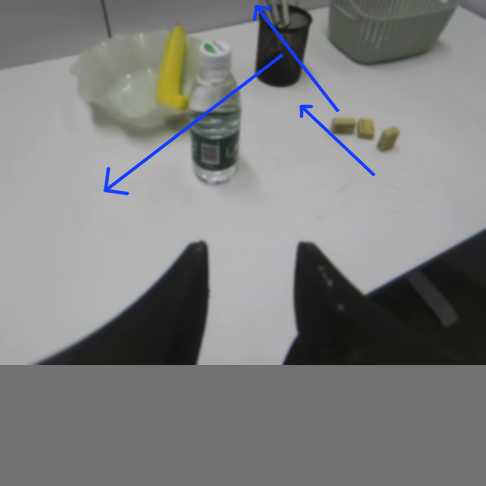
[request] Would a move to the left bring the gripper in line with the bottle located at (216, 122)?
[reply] Yes
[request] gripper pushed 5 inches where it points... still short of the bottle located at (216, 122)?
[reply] Yes
